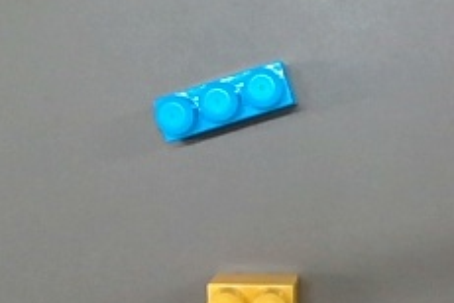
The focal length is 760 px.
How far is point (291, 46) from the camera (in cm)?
56.0
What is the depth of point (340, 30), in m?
0.56
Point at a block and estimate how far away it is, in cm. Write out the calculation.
Location: (258, 93)
Opposite edges: (158, 124), (289, 82)
Size in pixels = √((289 - 158)² + (124 - 82)²) = 138 px
Physical size ≈ 9.4 cm
Depth = focal length × physical size / size in pixels = 760 × 9.4 / 138 = 51.8 cm
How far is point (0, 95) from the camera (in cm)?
57.0
